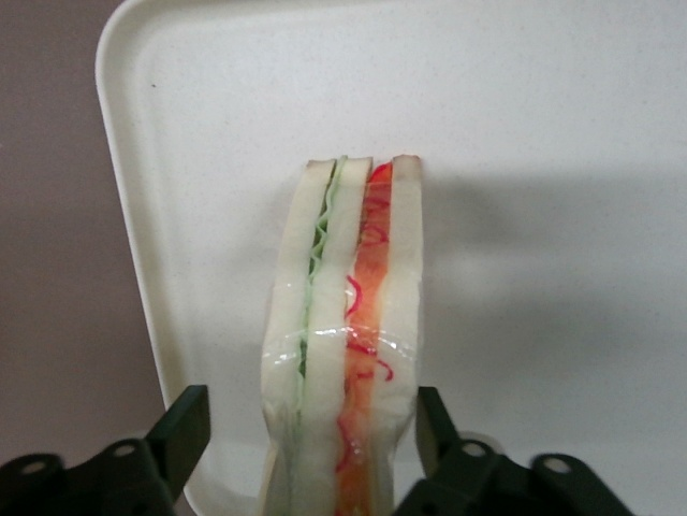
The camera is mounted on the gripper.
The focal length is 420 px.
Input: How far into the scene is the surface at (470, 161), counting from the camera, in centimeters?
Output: It's about 16.6 centimeters away.
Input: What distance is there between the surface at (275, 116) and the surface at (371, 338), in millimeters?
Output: It comes to 102 millimeters.
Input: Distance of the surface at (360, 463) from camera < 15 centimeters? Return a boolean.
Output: True
